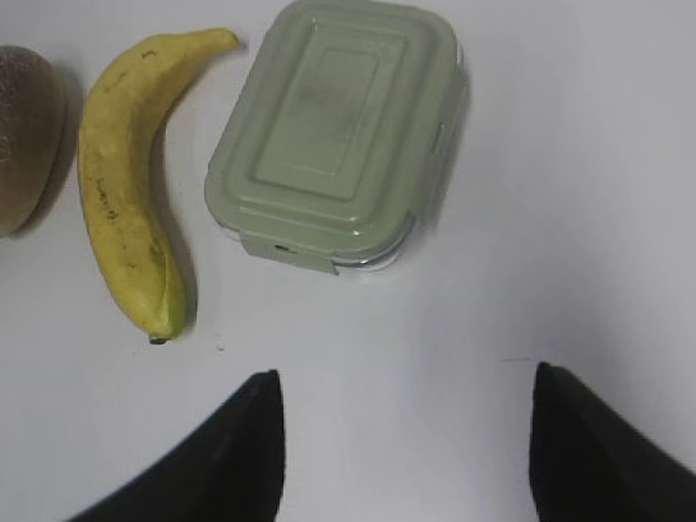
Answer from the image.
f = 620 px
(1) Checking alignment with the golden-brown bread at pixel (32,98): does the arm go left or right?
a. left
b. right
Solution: a. left
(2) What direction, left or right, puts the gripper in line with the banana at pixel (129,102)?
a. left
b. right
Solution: a. left
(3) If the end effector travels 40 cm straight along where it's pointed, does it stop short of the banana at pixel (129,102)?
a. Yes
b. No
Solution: b. No
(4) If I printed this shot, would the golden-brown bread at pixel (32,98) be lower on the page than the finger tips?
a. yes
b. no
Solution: b. no
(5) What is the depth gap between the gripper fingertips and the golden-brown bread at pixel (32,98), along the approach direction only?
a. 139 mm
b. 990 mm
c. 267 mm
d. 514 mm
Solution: c. 267 mm
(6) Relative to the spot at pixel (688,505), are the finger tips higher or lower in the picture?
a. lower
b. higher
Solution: b. higher
